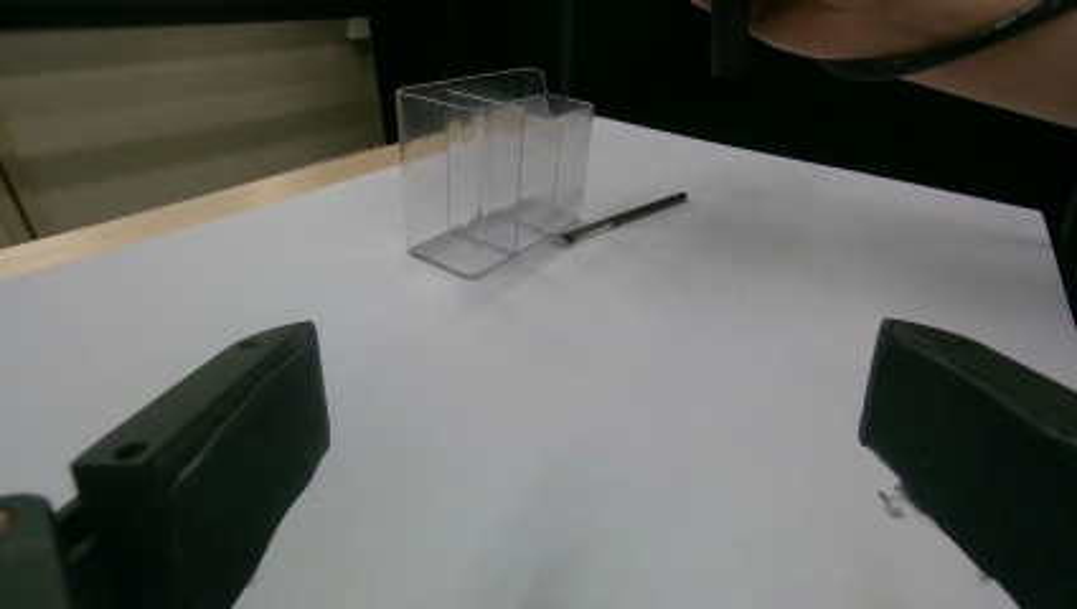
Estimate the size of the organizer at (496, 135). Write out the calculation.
Physical span ≈ 12.8 cm
Opposite edges: (492, 73), (504, 261)
Span in pixels = √((504 - 492)² + (261 - 73)²) = 188 px
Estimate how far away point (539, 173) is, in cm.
34.7
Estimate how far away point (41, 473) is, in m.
0.196
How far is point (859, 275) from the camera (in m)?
0.372
